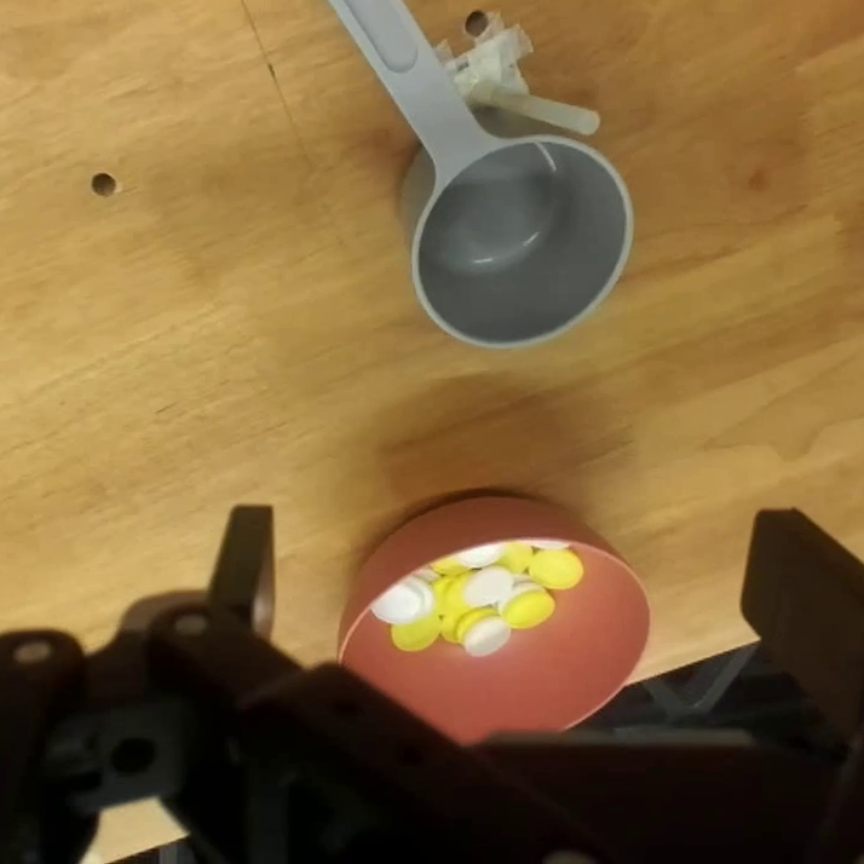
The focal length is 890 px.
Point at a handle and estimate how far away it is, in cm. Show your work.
Position in the image: (441, 103)
Edge pixels: (385, 87), (436, 57)
Apparent span = √((436 - 385)² + (87 - 57)²) = 59 px
True span ≈ 1.9 cm
Depth = focal length · true span / apparent span = 890 · 1.9 / 59 = 28.7 cm
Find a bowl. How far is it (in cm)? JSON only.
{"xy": [533, 686], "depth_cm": 53.2}
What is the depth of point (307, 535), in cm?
49.0
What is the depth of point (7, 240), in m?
0.37
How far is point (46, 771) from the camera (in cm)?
9.4
